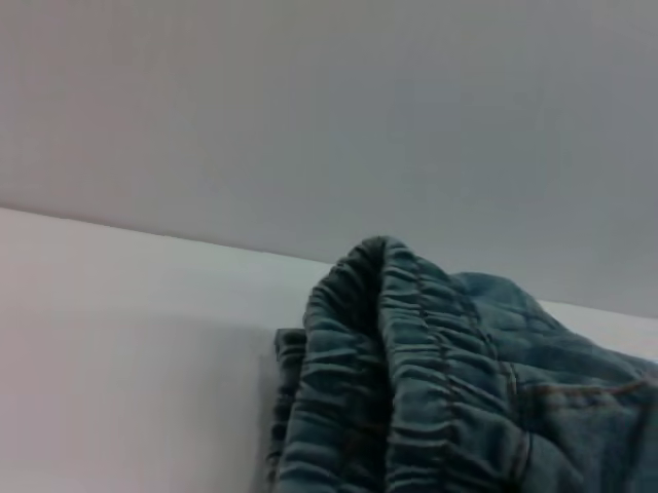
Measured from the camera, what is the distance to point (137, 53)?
0.931 feet

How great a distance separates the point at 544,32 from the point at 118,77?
20.8 cm

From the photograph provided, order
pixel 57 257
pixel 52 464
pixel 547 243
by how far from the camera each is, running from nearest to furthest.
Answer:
pixel 52 464
pixel 57 257
pixel 547 243

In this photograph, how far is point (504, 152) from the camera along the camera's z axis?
356mm

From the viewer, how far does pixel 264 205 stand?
1.143 ft

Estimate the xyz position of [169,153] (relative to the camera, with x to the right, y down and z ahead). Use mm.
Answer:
(-77, -49, 317)

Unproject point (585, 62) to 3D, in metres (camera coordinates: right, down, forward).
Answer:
(0.139, -0.099, 0.332)

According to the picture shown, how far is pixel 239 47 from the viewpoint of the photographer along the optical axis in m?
0.290

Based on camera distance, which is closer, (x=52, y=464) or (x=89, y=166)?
(x=52, y=464)

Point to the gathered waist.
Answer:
[392, 390]

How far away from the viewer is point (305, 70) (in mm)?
303

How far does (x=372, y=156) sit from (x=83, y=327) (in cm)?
17.0

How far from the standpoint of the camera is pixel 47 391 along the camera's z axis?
0.236 metres

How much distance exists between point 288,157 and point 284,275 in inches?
2.71

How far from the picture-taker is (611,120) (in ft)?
1.176

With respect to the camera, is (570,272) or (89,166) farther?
(570,272)

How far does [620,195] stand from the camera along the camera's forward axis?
395 mm

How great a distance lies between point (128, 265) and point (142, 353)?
0.062 meters
